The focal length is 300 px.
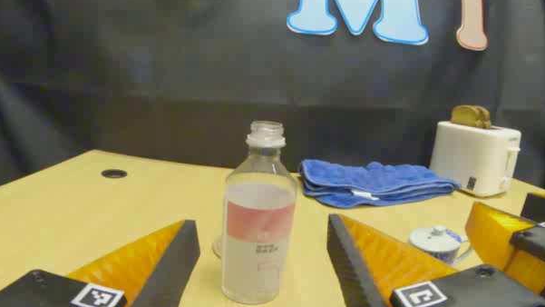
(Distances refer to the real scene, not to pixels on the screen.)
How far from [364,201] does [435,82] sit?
17.01 inches

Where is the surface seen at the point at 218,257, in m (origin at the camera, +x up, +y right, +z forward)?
(-0.153, -0.065, 0.344)

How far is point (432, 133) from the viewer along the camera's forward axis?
2.329ft

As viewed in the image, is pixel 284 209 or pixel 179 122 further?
pixel 179 122

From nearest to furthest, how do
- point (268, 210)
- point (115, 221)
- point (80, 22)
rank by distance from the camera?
point (268, 210) → point (115, 221) → point (80, 22)

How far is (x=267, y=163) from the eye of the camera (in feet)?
0.745

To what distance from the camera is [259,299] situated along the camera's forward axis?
25.8 cm

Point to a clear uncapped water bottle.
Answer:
(258, 217)

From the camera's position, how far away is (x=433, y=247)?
24.7 centimetres

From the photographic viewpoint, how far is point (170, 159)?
683 millimetres

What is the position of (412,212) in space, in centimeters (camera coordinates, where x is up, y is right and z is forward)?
(-13.7, 26.0, 49.6)

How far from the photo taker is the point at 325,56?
25.25 inches

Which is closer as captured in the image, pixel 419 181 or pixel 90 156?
pixel 419 181

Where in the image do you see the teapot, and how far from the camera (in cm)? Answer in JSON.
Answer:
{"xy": [438, 241], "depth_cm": 25.9}

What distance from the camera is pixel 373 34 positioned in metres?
0.635

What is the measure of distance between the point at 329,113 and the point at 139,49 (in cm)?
49.7

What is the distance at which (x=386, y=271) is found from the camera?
0.105 metres

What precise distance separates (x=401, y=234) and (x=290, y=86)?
17.17 inches

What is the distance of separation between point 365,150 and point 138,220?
54.3cm
